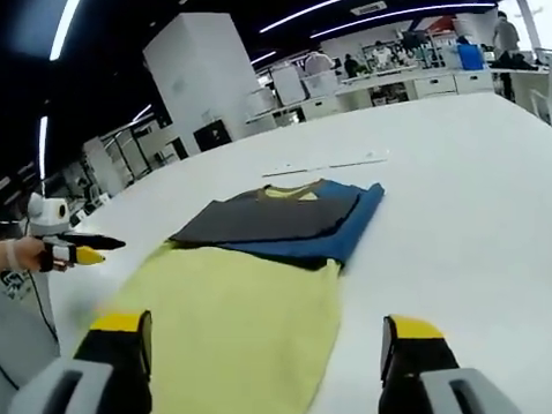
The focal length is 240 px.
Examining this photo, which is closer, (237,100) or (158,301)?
(158,301)

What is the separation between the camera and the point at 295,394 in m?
0.13

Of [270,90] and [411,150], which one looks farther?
[270,90]

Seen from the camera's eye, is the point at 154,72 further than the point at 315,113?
Yes

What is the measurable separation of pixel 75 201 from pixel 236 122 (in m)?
4.11

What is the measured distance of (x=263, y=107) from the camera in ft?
8.46

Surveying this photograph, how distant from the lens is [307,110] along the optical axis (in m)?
2.29

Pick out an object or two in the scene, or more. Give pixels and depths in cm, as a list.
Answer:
- folded garment [278,217]: 36.0 cm
- pale yellow-green cloth [238,340]: 19.3 cm

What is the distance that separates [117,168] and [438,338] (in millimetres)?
6304

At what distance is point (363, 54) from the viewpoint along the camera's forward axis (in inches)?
184.31

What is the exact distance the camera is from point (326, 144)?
649 mm

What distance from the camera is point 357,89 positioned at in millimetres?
2026

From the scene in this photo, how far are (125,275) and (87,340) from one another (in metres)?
0.40

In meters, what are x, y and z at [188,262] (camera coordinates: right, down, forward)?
(-0.131, 0.085, 0.345)

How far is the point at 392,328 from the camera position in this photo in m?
0.08

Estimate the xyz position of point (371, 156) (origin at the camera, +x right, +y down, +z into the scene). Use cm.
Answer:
(19.4, -10.2, 45.9)

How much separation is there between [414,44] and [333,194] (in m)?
5.95

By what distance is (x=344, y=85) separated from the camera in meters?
2.36
